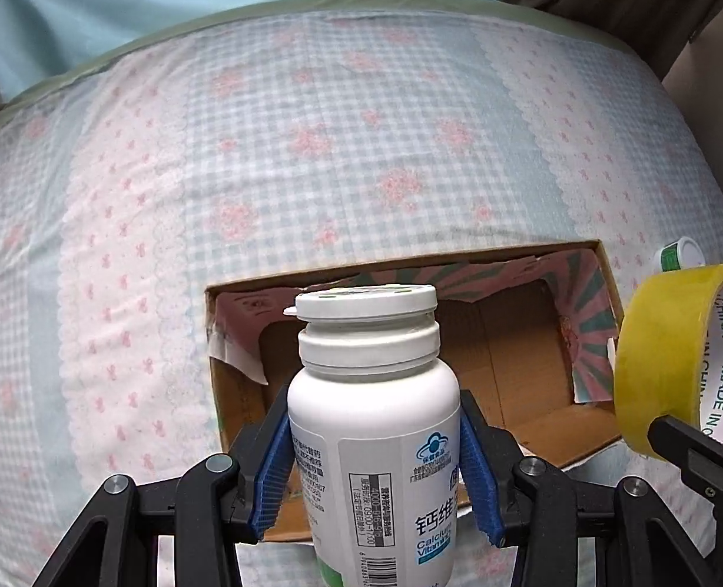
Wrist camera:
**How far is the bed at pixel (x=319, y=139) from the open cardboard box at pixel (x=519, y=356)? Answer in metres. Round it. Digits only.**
0.31

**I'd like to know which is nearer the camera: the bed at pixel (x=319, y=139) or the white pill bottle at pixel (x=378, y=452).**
white pill bottle

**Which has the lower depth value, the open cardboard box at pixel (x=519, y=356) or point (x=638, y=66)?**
open cardboard box at pixel (x=519, y=356)

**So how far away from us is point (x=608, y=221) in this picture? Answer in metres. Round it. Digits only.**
0.38

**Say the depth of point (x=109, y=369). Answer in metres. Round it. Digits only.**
0.29

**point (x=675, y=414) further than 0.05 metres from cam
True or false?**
true

